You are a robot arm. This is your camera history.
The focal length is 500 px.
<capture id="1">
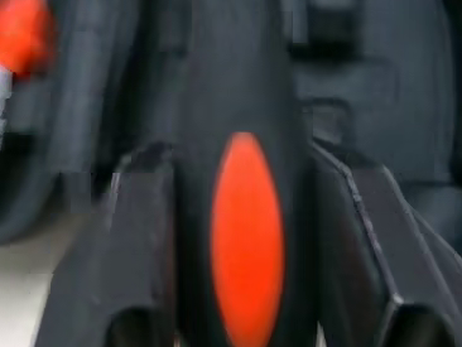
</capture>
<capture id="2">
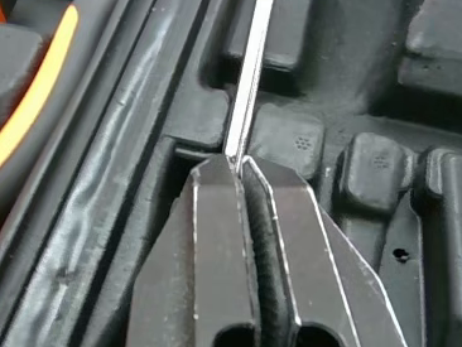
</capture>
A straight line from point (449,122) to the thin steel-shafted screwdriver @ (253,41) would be 2.2 in long.
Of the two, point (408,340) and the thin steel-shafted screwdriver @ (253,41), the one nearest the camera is point (408,340).
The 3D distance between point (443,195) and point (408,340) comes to 1.3 in.
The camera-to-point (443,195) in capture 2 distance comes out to 4.3 in.
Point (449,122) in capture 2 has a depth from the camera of 5.3 in.
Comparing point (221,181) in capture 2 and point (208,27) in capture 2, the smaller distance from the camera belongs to point (221,181) in capture 2.
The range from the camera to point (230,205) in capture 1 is 2.9 in.
